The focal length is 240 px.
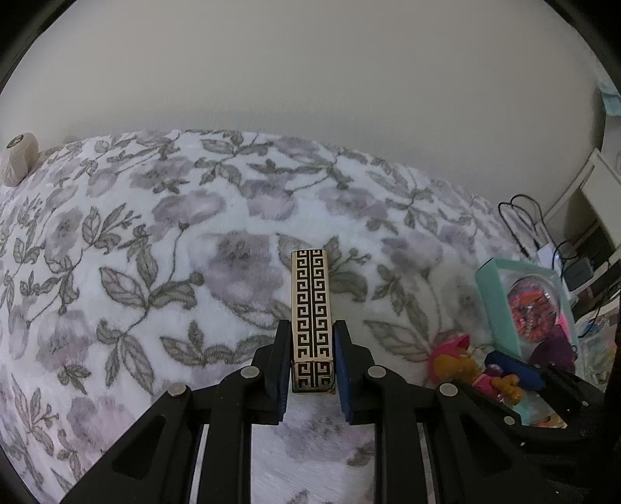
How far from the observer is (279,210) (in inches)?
8.06

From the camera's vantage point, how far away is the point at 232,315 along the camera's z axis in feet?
0.487

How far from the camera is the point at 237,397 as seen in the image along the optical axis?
67 millimetres

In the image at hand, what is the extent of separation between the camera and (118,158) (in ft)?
0.698

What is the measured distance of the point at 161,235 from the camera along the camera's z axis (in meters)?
0.168

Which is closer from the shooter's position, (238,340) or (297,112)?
(238,340)

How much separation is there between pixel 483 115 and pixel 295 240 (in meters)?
0.360

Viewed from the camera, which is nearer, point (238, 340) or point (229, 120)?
point (238, 340)

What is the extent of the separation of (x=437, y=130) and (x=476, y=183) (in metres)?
0.144

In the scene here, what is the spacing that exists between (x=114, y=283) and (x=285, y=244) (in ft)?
0.468

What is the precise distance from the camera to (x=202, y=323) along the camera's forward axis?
5.55 inches

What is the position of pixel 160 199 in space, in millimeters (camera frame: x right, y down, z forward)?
(-141, -63, 188)

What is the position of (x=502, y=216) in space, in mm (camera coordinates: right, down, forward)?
(340, -87, 311)

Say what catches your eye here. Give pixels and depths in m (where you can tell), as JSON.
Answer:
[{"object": "pale round knob", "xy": [18, 159]}, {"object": "floral blanket", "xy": [155, 240], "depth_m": 0.165}]

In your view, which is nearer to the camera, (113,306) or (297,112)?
(113,306)

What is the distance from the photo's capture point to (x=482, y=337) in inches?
6.91

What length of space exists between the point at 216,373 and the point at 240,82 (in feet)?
1.088

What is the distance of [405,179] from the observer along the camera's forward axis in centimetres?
28.2
